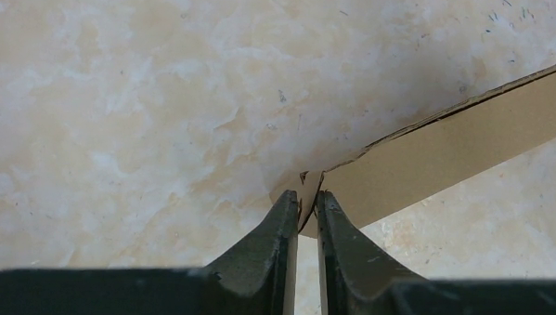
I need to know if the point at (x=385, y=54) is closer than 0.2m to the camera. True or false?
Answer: False
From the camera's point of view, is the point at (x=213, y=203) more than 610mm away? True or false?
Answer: False
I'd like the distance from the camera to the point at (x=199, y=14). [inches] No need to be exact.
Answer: 12in
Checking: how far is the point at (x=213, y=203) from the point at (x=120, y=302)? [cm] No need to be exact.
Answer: 26cm
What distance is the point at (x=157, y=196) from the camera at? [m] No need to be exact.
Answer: 0.29m
